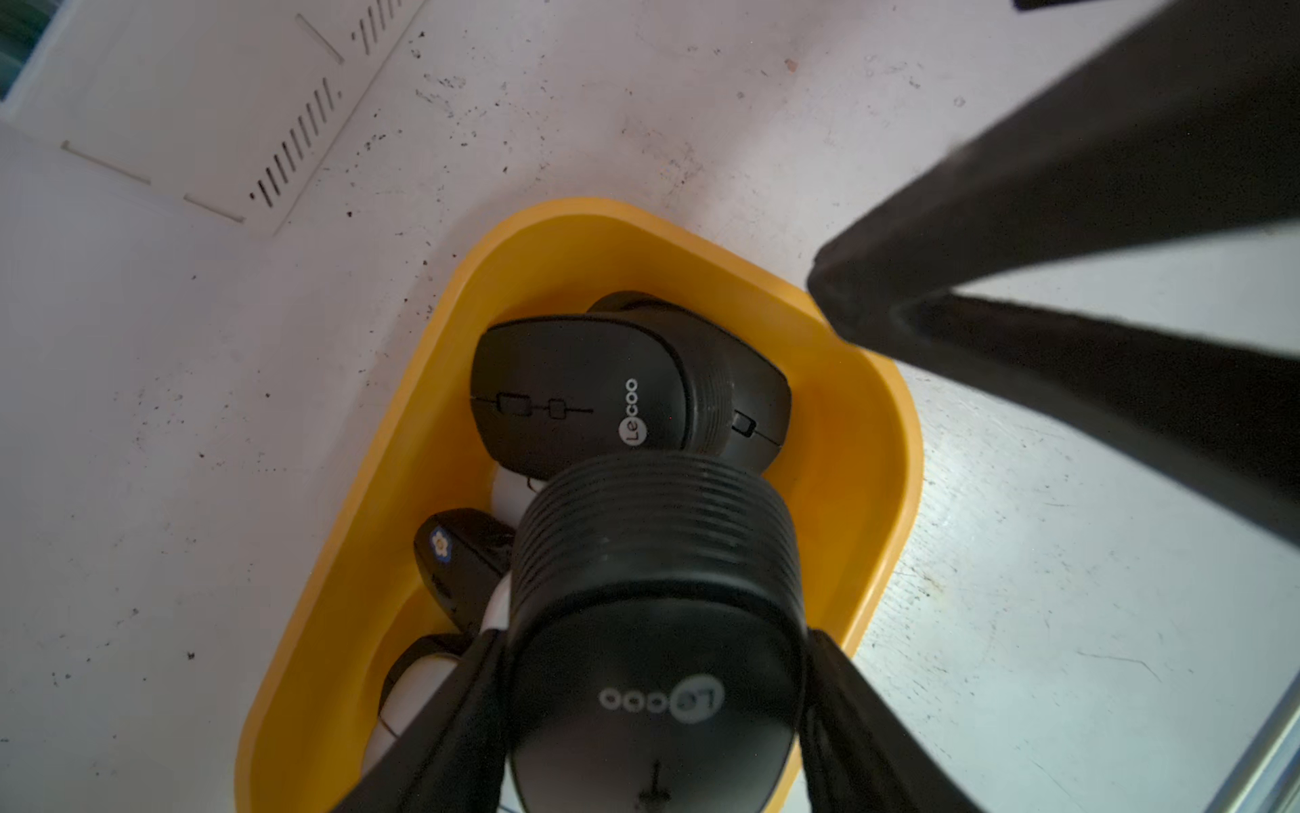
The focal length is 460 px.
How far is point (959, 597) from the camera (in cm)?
20.2
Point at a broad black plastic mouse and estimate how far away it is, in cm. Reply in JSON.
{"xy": [620, 377], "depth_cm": 14.8}
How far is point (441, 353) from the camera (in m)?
0.15
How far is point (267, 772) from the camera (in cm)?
15.0
